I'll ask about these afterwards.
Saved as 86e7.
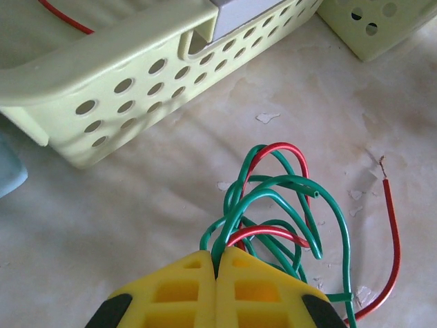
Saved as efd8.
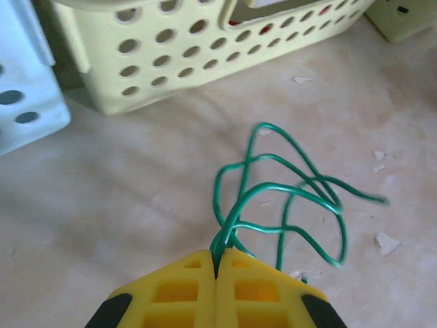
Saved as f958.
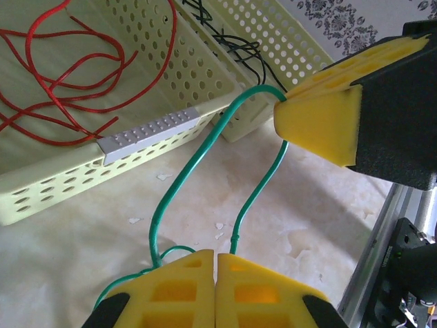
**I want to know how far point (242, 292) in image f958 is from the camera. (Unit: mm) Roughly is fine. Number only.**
70

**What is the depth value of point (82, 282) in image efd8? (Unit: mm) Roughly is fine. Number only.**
114

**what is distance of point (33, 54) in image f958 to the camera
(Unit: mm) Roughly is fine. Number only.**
255

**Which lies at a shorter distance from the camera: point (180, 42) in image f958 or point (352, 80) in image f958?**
point (352, 80) in image f958

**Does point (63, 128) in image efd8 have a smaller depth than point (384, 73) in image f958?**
no

